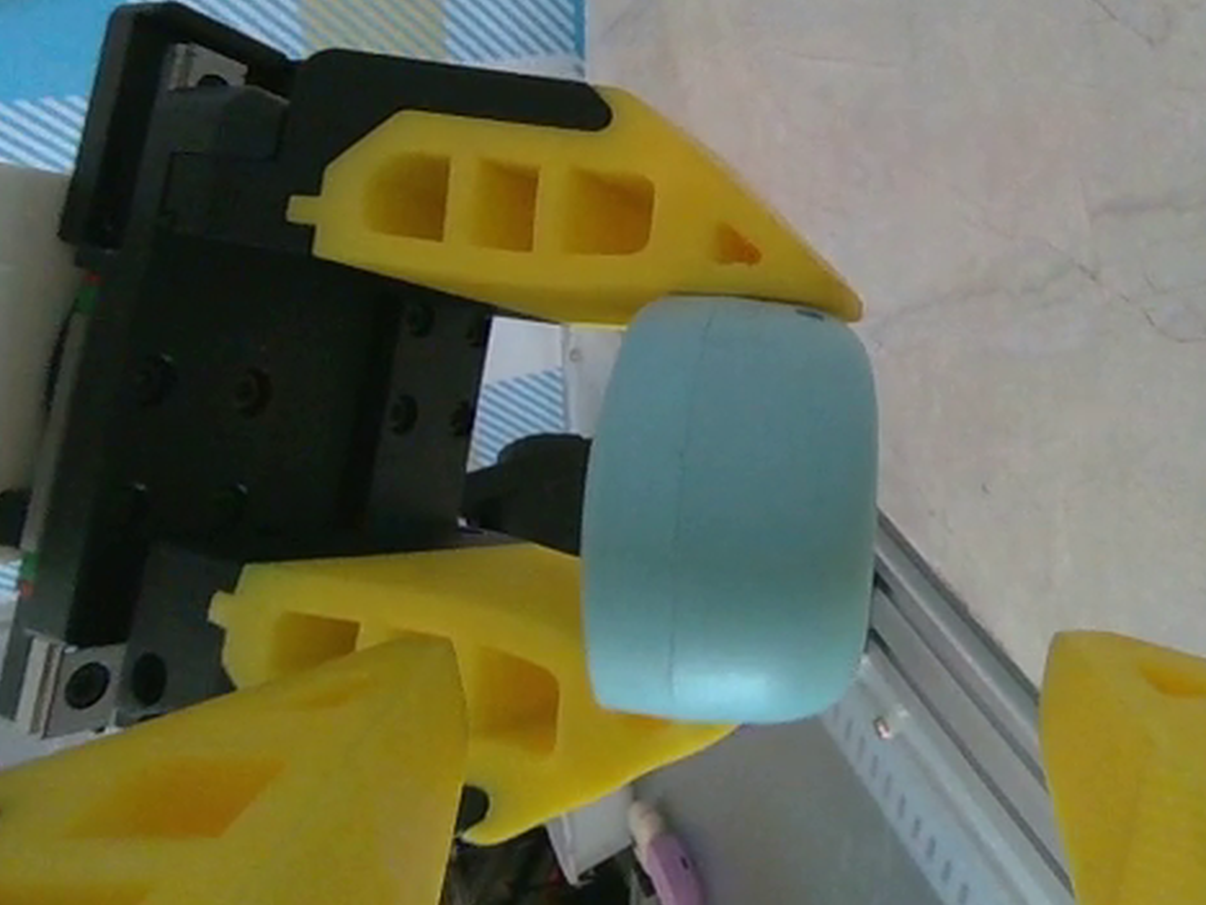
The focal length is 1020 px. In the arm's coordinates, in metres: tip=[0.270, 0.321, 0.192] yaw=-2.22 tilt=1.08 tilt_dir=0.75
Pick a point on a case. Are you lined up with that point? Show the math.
Case: pixel (733, 509)
Where the gripper would land if lowered straight down: (749, 687)
Error right in the image ~ -0.004 m
Error up in the image ~ 0.016 m
Image right, in the arm's axes = (cos(yaw), sin(yaw)) = (cos(-2.22), sin(-2.22)) = (-0.605, -0.797)
Image up, in the arm's axes = (-sin(yaw), cos(yaw)) = (0.797, -0.605)
Move = error right * image right + error up * image up = -0.004 * (-0.605, -0.797) + 0.016 * (0.797, -0.605) = (0.015, -0.006) m
Target = tip + move = (0.270, 0.321) + (0.015, -0.006) = (0.285, 0.315) m
Distance to move = sqrt(0.015**2 + (-0.006)**2) = 0.016 m
Lined up (within 0.02 m)? 0.016 < 0.02, so yes
